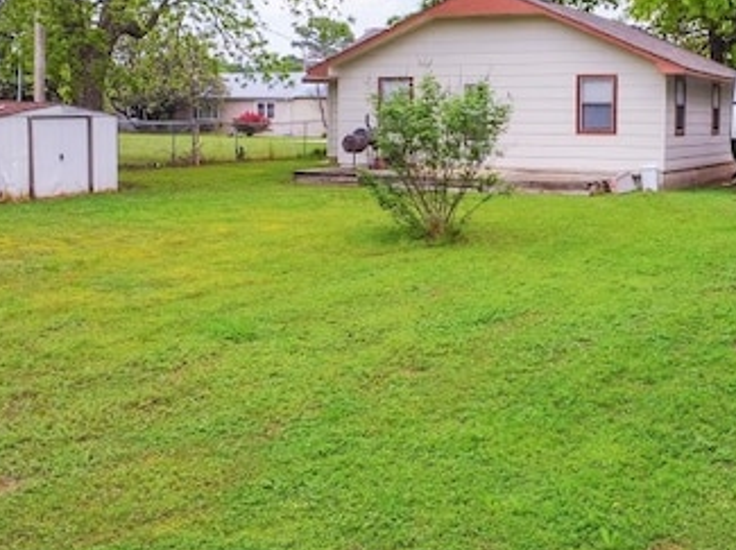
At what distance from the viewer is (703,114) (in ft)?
58.2

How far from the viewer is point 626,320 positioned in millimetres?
6219

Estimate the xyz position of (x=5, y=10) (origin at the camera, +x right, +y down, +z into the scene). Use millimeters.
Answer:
(-7018, -5240, 19413)

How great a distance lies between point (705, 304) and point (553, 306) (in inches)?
43.3

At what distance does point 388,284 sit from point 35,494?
13.1 ft

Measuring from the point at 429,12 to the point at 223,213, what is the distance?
6616 millimetres

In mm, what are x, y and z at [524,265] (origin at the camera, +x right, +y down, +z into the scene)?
(1409, -81, 8339)

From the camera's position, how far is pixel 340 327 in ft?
21.2

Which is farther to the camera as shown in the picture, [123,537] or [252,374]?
[252,374]

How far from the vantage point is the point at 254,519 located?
3764mm

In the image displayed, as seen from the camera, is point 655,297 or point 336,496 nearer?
point 336,496

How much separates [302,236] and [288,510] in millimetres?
7162

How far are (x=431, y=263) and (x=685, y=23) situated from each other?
18399 mm

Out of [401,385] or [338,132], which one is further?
[338,132]

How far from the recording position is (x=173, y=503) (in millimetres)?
3972

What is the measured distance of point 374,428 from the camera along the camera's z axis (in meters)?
4.59

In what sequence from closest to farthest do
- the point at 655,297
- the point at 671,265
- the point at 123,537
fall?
the point at 123,537 < the point at 655,297 < the point at 671,265

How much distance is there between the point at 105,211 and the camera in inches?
544

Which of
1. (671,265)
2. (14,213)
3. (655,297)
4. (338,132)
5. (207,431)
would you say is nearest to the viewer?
(207,431)

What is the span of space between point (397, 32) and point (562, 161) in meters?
4.17

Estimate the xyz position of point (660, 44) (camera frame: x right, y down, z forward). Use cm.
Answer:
(581, -460, 1788)

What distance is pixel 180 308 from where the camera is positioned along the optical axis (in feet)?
23.8

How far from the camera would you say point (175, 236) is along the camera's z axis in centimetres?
1119
